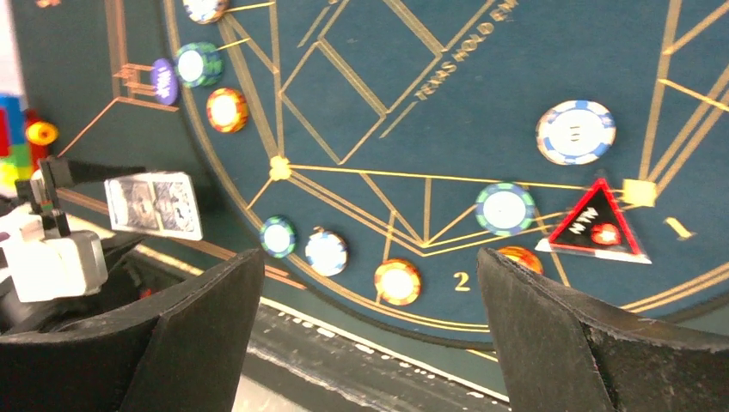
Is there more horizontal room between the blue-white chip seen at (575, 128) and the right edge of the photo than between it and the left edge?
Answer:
no
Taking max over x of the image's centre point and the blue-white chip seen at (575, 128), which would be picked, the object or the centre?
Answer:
the object
